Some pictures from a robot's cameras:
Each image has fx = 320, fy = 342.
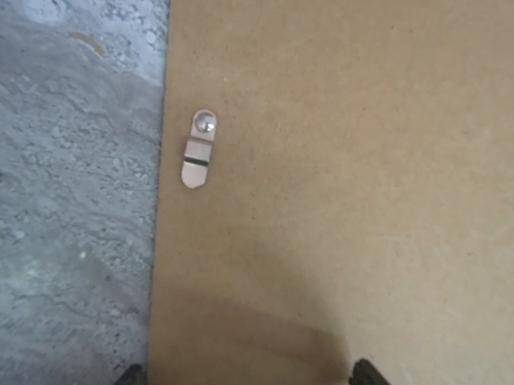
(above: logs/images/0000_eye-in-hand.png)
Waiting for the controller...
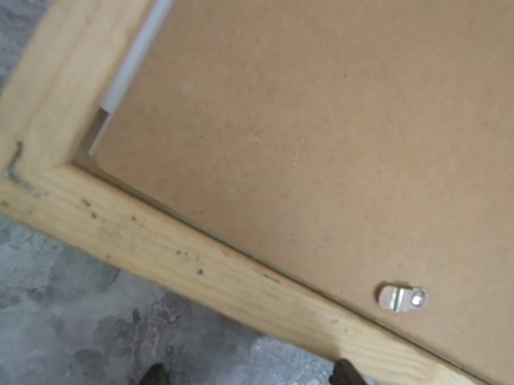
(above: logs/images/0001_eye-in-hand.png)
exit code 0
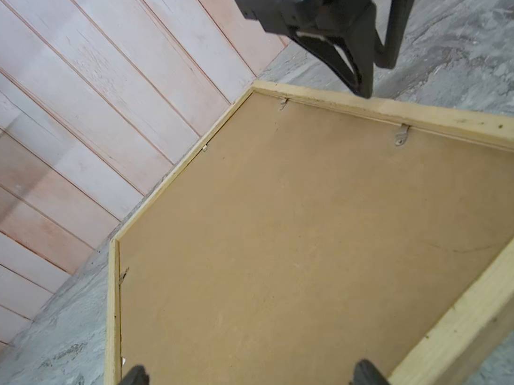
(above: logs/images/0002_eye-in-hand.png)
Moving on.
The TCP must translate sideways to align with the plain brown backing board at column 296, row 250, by 37 mm to the right.
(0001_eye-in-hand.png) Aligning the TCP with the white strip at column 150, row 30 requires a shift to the left.
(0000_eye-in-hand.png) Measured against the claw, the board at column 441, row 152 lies right.
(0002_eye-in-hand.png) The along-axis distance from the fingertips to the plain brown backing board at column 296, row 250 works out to 134 mm.
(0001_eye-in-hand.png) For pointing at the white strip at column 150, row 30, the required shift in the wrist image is up.
